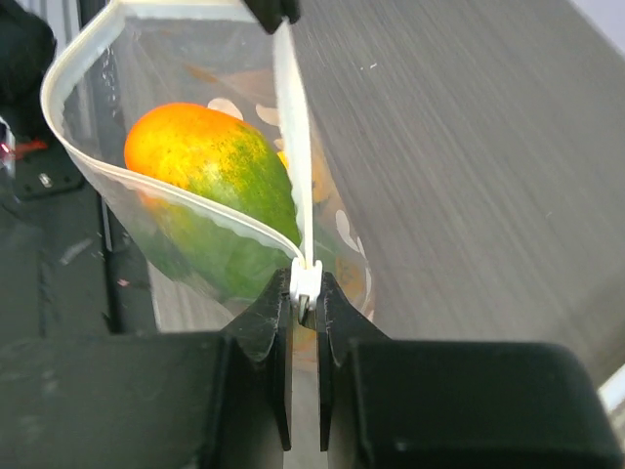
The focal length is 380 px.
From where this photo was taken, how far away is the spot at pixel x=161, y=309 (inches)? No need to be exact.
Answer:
14
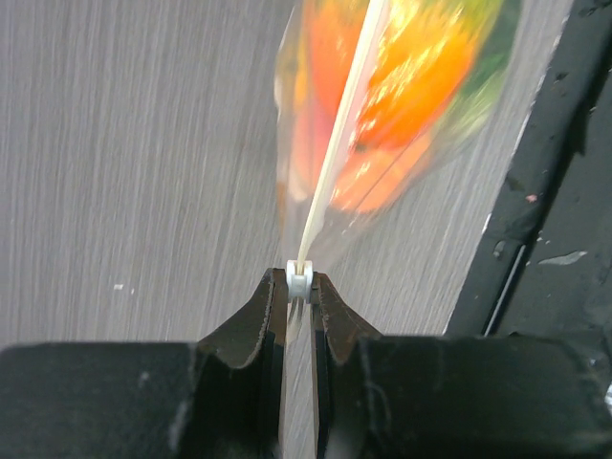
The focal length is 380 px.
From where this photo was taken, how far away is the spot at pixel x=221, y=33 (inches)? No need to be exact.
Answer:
13
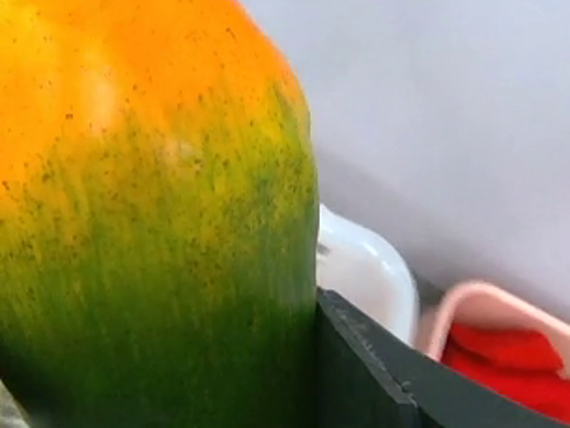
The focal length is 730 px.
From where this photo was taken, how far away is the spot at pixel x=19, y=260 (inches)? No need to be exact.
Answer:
4
